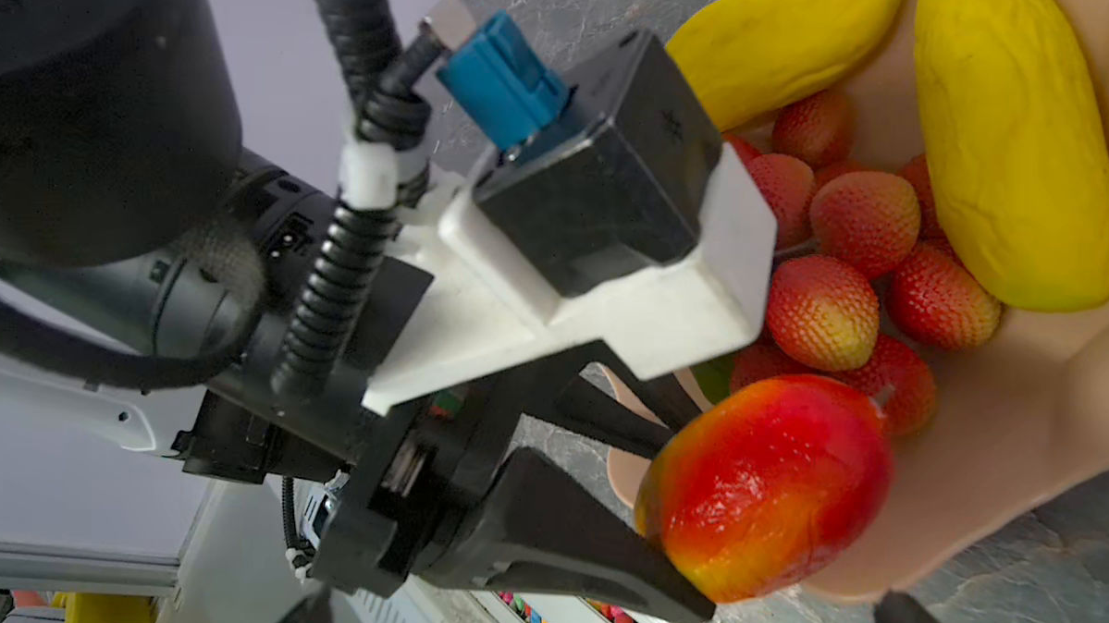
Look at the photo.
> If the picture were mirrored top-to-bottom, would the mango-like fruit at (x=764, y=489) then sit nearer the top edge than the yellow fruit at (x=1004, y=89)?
yes
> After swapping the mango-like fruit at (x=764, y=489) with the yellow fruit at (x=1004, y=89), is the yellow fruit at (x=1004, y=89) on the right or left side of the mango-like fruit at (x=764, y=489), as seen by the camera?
left
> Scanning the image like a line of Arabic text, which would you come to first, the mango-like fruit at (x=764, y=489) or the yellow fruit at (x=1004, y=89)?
the yellow fruit
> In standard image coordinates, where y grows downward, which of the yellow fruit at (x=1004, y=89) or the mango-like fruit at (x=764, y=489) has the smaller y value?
the yellow fruit
